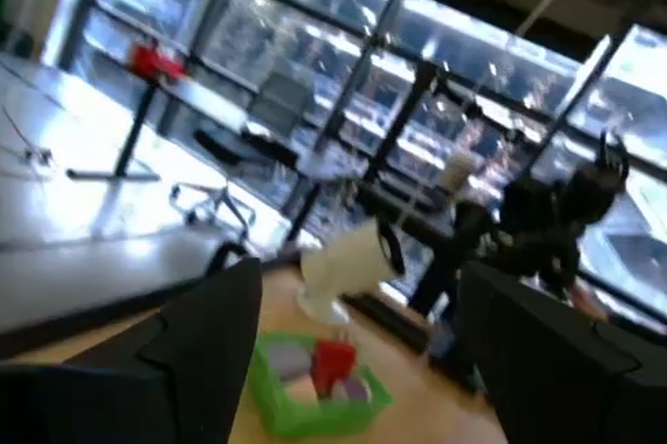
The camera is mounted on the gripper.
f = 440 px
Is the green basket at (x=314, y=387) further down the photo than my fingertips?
yes
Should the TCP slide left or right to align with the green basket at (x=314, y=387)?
left
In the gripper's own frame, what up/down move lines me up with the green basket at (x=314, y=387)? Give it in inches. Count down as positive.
11.7
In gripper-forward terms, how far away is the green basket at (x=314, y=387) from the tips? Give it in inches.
11.3
